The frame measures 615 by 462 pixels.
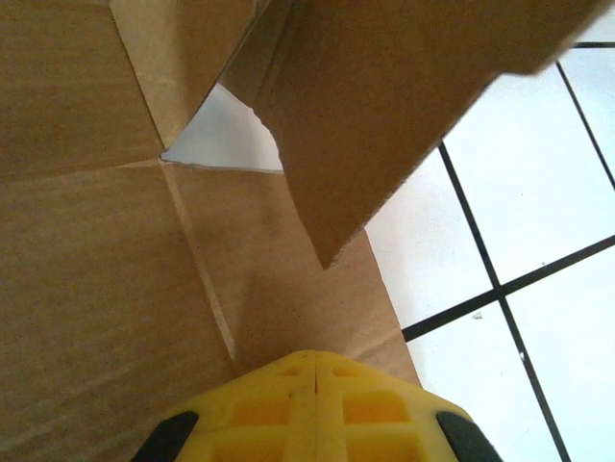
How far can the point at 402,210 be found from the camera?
0.124 metres

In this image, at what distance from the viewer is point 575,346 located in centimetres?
13.9

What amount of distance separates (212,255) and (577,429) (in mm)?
135

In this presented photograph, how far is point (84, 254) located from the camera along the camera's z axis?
0.279 feet

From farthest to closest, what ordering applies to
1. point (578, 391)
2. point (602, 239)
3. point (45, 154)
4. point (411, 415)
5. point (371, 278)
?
point (602, 239) → point (578, 391) → point (371, 278) → point (45, 154) → point (411, 415)

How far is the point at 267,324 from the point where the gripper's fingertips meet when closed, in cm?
1.6

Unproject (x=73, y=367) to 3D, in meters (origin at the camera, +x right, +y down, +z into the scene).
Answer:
(-0.048, 0.028, 0.079)

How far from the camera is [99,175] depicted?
9.1 cm

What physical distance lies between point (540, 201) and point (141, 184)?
149mm

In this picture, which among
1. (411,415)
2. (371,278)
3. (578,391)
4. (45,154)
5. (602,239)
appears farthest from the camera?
(602,239)

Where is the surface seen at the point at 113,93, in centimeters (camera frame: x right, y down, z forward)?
(-4.9, -3.6, 9.7)

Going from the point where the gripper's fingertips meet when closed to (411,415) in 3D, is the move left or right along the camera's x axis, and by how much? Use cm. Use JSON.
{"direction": "right", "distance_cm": 1.6}

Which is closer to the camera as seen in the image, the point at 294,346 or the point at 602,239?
the point at 294,346

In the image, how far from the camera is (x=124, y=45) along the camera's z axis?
0.334 feet

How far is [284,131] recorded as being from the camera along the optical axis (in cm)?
8.7

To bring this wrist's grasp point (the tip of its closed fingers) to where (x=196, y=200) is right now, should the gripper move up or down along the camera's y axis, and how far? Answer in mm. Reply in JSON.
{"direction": "up", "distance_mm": 43}

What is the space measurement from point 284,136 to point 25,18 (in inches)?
2.83

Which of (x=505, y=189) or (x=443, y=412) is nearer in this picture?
(x=443, y=412)

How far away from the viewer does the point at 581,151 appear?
0.176 meters

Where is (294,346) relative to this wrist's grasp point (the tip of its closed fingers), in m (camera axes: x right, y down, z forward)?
(-0.004, -0.005, 0.004)

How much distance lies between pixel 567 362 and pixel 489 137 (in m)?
0.089

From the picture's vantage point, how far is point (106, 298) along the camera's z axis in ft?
0.276

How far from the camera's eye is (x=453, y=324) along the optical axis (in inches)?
4.71

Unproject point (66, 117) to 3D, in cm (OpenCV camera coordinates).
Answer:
(-5.8, -2.8, 9.1)

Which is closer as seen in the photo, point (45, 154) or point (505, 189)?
point (45, 154)

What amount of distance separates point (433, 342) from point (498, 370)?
27mm

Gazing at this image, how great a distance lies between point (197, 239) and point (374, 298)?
5.3 centimetres
